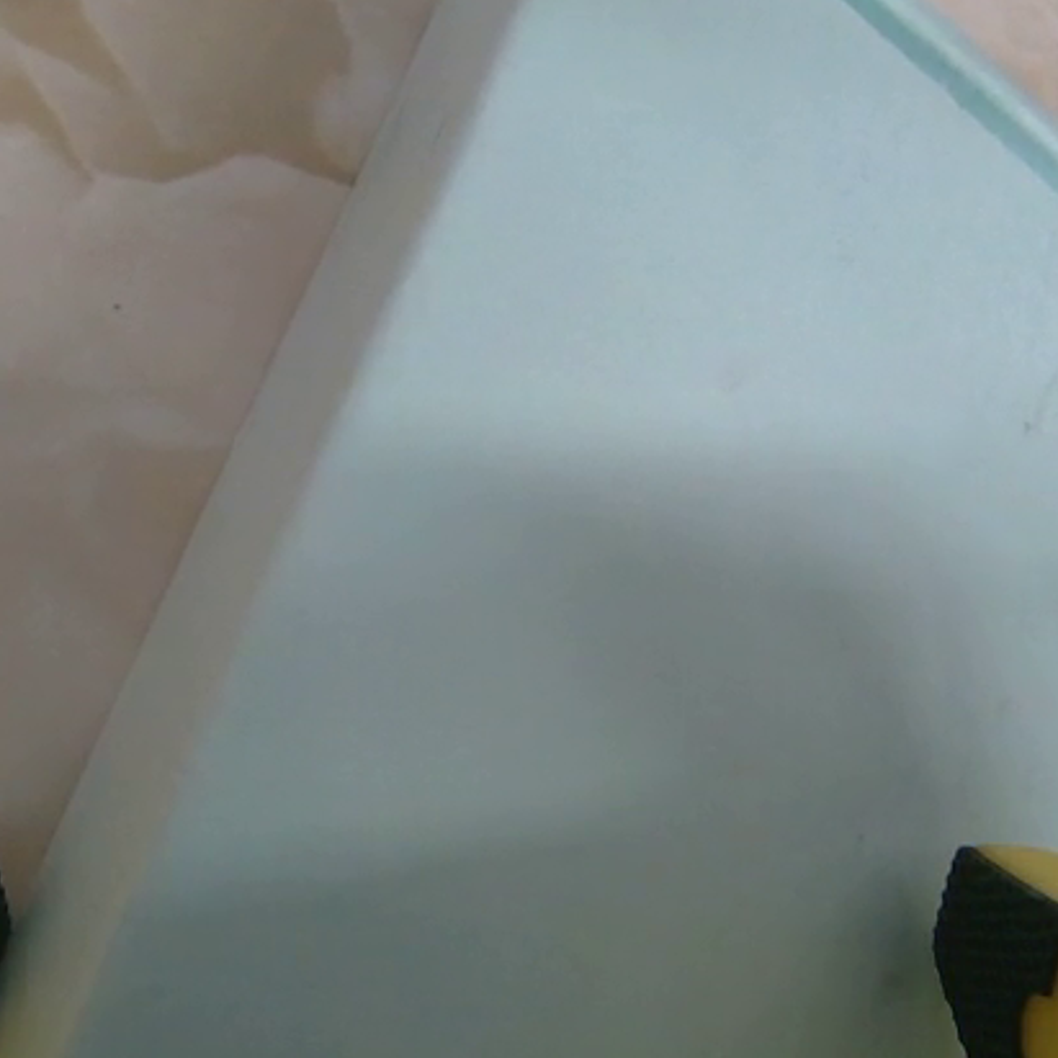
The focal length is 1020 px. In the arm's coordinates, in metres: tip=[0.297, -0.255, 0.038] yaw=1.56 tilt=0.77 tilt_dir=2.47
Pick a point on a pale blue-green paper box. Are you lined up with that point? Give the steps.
Pale blue-green paper box: pixel (688, 619)
Going straight down, the gripper lands at: (472, 890)
Gap right in the image: about 0.011 m
Gap up in the image: about 0.024 m
Image right, in the arm's axes = (cos(yaw), sin(yaw)) = (cos(1.56), sin(1.56)) = (0.011, 1.000)
Image up, in the arm's axes = (-sin(yaw), cos(yaw)) = (-1.000, 0.011)
Move = gap right * image right + gap up * image up = 0.011 * (0.011, 1.000) + 0.024 * (-1.000, 0.011) = (-0.024, 0.011) m
Goal = tip + move = (0.297, -0.255) + (-0.024, 0.011) = (0.273, -0.244) m
Distance to move = sqrt((-0.024)^2 + 0.011^2) = 0.026 m
Lined up (within 0.02 m)? 0.026 >= 0.02, so no
